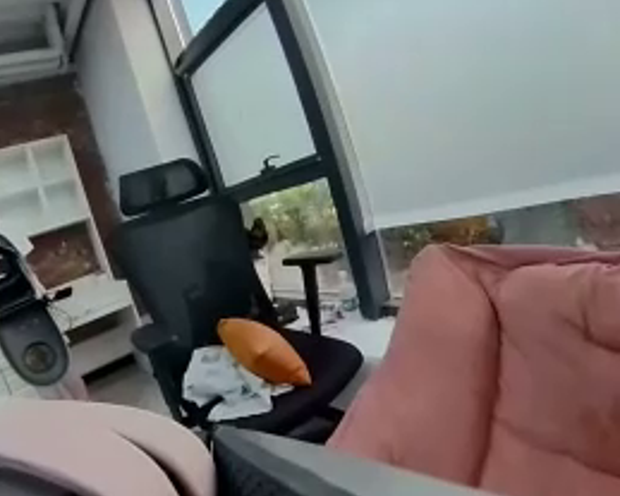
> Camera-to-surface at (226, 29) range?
165cm
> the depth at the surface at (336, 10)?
134cm
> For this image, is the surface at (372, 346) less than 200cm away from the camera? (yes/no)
yes
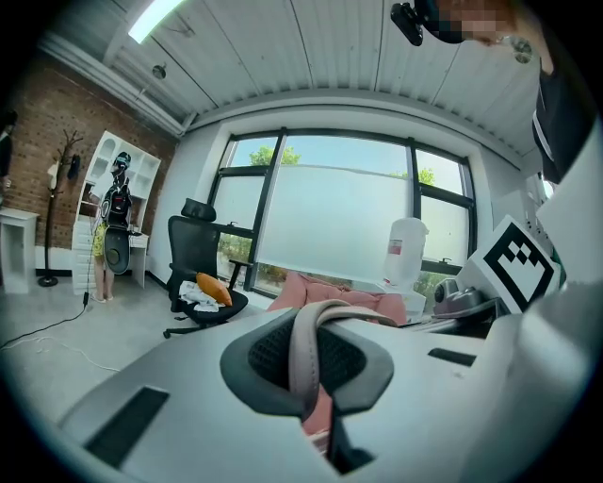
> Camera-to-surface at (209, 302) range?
86cm
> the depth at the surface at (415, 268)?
83cm
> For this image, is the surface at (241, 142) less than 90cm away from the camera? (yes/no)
no
